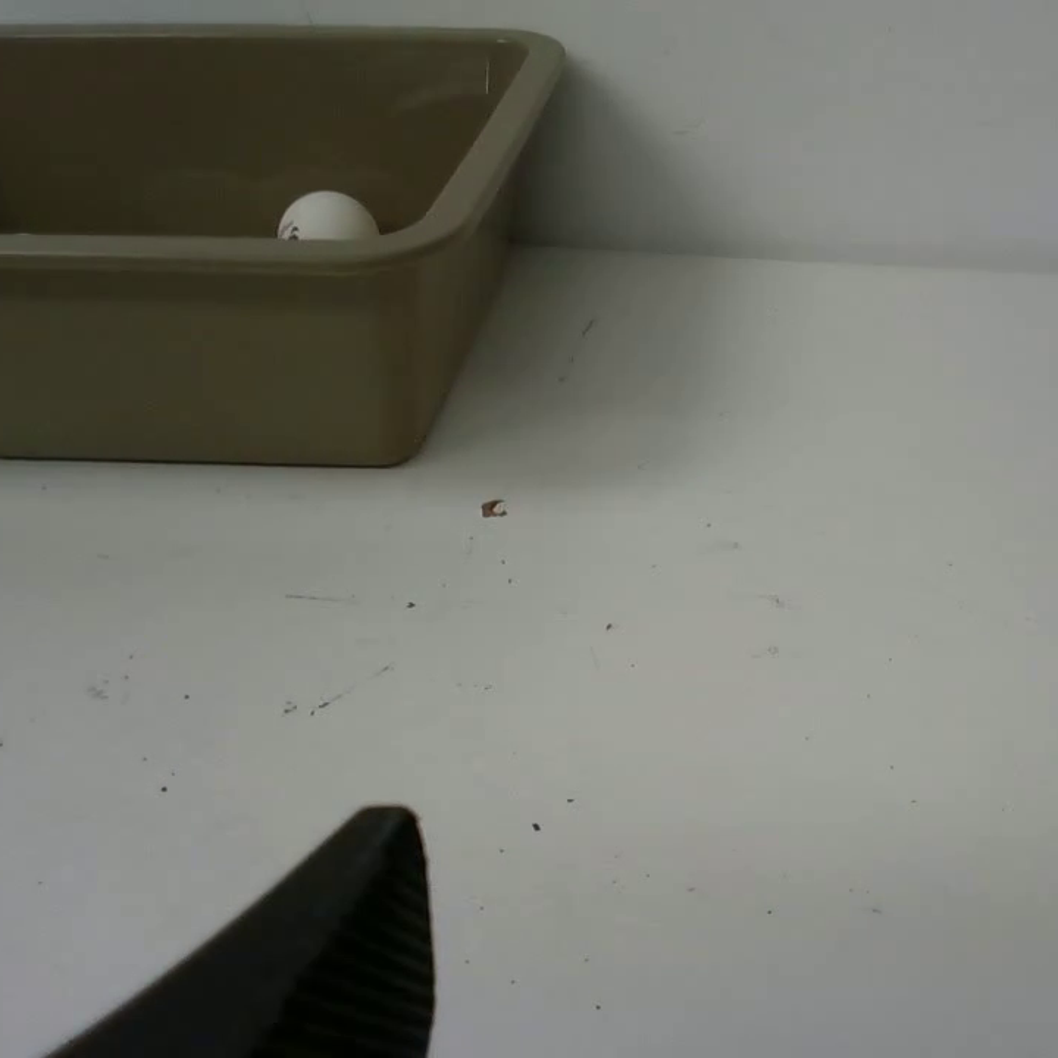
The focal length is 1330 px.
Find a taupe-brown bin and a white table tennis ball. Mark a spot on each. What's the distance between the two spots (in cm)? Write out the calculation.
Taupe-brown bin: pixel (28, 288), depth ≈ 39.5 cm
White table tennis ball: pixel (328, 215), depth ≈ 53.3 cm
Offset in the image plane ≈ 7.5 cm
Depth offset = 53.3 − 39.5 = 13.8 cm
Total distance = √(offset in the image plane² + depth offset²) = √(7.5² + 13.8²) = 15.7 cm
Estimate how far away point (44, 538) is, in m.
0.422
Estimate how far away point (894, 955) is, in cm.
28.6
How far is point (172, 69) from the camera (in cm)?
55.0
